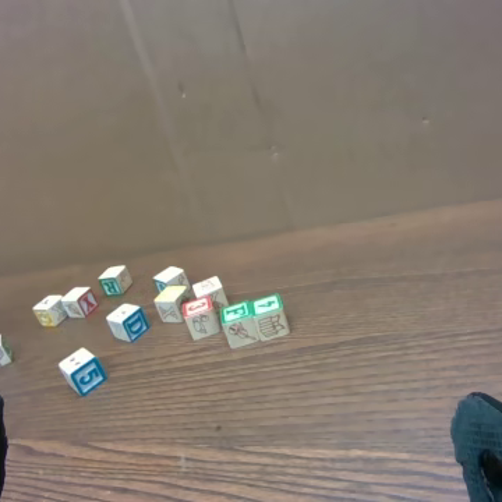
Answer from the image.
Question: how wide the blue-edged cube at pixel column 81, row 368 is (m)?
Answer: 0.033 m

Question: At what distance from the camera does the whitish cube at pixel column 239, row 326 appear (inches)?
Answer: 17.1 in

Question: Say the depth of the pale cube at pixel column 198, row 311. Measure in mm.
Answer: 466 mm

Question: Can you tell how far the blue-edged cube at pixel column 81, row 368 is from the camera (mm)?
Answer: 440 mm

